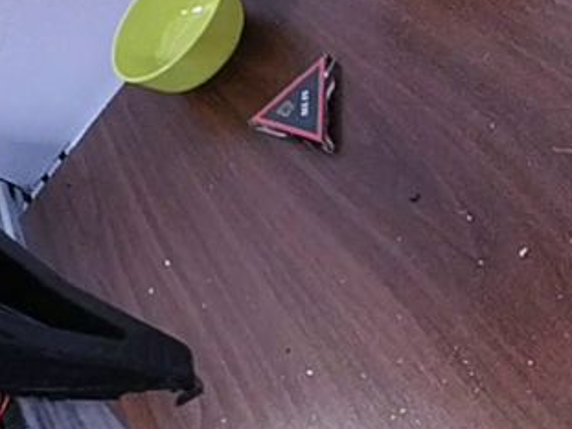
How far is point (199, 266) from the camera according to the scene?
1.310 ft

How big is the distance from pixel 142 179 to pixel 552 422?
13.29 inches

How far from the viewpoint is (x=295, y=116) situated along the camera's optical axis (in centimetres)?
38.6

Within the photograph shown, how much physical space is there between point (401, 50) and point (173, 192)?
0.612 feet

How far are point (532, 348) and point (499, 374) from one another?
0.02 meters

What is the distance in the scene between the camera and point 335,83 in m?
0.39

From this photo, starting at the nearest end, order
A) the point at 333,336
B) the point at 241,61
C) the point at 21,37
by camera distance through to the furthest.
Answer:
1. the point at 333,336
2. the point at 241,61
3. the point at 21,37

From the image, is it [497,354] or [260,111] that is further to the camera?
[260,111]

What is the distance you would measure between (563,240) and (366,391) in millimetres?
120

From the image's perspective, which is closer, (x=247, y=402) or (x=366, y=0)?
(x=247, y=402)

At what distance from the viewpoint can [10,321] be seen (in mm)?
102

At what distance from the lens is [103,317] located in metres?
0.13

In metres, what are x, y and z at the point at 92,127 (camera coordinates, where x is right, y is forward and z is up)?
(-0.172, 0.541, 0.080)

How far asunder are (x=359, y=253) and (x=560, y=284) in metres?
0.11

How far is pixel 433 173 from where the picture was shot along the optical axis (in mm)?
327

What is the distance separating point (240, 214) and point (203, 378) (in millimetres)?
105

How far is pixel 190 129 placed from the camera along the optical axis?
0.46 m

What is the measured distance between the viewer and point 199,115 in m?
0.46

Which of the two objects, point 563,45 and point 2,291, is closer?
point 2,291

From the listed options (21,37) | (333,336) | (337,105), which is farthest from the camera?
(21,37)

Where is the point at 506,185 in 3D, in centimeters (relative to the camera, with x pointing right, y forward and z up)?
(11.0, 29.9, 1.6)

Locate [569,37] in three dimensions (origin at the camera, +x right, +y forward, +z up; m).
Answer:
(0.154, 0.307, 0.096)

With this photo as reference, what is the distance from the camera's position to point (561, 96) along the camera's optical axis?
0.978 feet
